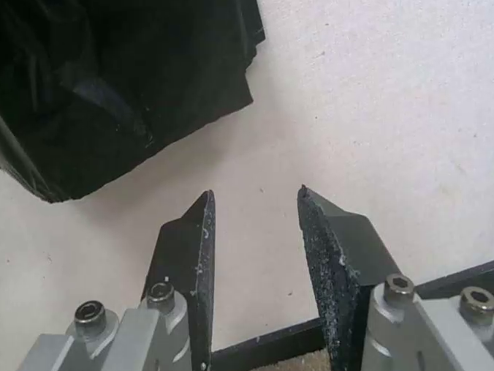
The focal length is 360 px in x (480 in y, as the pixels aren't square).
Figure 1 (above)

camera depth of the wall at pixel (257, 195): 41.8 cm
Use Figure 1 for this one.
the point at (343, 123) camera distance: 38.1 cm
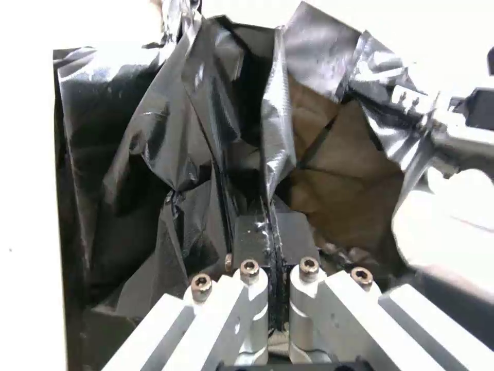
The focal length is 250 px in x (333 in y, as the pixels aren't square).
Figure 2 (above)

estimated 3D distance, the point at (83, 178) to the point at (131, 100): 8.4 cm
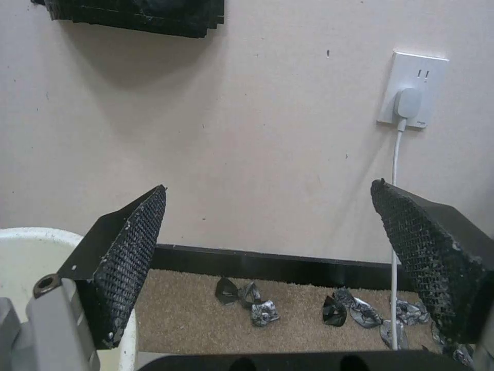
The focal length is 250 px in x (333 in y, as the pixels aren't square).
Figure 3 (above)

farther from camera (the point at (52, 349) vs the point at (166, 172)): the point at (166, 172)
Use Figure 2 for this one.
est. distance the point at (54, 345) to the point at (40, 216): 13.1 cm
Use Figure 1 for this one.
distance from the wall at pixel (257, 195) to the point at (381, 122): 14.7 cm
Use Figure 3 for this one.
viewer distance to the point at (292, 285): 56.6 cm
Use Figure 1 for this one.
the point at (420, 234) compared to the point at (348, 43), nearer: the point at (348, 43)
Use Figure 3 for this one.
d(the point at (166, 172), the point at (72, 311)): 44.1 cm
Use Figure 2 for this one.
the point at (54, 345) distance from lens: 31.5 cm
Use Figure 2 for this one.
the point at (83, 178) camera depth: 27.6 cm
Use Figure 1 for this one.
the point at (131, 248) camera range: 44.4 cm
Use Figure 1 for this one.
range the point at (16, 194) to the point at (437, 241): 52.7 cm
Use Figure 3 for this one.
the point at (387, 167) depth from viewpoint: 47.1 cm
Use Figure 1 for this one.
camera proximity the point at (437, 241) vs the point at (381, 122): the point at (381, 122)
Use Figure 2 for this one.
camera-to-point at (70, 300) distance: 30.8 cm
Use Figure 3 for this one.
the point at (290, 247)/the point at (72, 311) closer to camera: the point at (72, 311)
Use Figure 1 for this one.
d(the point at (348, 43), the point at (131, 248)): 30.9 cm
